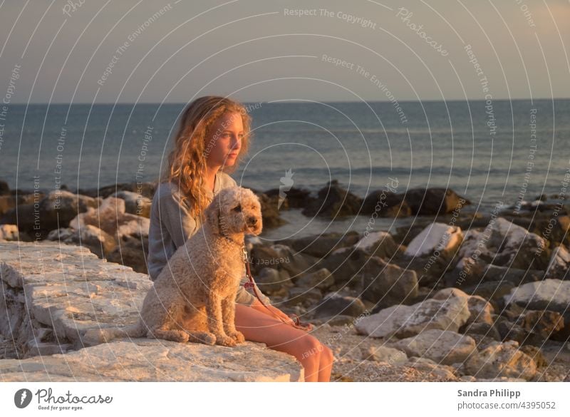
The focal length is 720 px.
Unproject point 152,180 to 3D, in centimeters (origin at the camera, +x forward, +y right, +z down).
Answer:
(2102, -390, -82)

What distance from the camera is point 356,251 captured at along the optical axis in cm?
1341

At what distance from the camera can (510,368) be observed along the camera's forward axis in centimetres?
779

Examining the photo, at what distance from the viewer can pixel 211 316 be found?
14.5ft

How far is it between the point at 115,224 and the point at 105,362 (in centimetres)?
1042

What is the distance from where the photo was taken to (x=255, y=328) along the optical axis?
487 centimetres

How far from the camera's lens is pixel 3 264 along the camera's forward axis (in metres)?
7.06

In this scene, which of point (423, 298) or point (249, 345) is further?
point (423, 298)

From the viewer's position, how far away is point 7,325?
21.9 ft

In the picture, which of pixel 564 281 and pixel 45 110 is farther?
pixel 45 110

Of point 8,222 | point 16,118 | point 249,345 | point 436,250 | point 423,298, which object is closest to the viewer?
point 249,345

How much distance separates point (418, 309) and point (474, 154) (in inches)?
728

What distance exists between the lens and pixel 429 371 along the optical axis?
7602mm

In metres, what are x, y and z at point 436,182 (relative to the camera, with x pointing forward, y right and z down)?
(23.03, 4.87, -0.83)

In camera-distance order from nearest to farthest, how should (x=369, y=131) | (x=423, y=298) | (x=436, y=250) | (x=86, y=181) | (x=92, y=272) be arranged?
1. (x=92, y=272)
2. (x=423, y=298)
3. (x=436, y=250)
4. (x=86, y=181)
5. (x=369, y=131)

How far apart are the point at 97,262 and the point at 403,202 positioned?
42.7 feet

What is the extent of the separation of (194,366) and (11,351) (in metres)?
2.58

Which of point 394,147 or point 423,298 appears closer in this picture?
point 423,298

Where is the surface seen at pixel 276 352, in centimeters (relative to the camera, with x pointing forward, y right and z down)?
(472, -5, 95)

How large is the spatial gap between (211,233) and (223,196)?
275 mm

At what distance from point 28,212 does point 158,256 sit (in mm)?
12648

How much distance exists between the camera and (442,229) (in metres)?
14.2

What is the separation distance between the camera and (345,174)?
2444 centimetres
